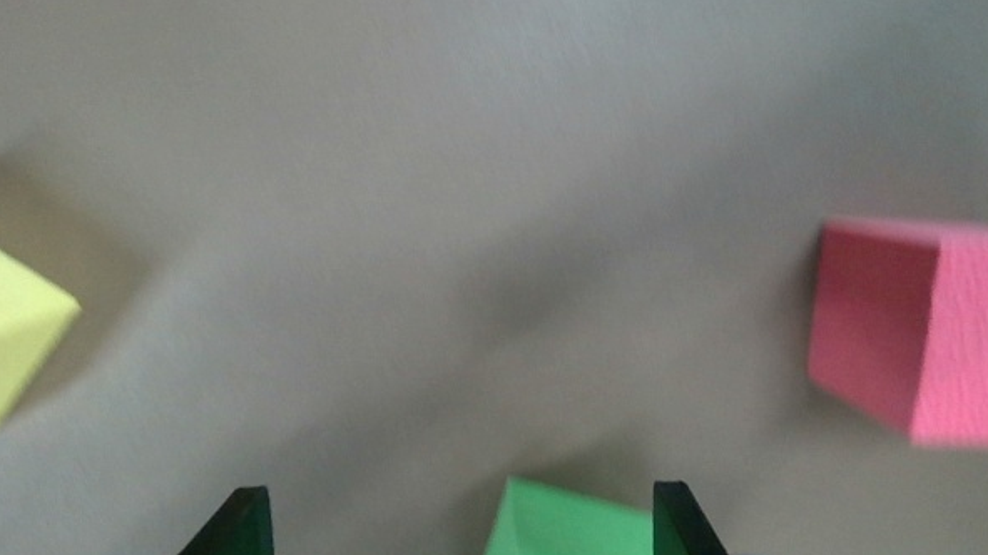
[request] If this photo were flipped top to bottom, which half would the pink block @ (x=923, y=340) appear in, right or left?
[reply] Right
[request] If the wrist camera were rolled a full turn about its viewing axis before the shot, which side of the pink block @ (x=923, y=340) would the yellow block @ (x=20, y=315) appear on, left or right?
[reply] Left
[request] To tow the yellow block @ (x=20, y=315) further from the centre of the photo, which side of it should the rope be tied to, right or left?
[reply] Left
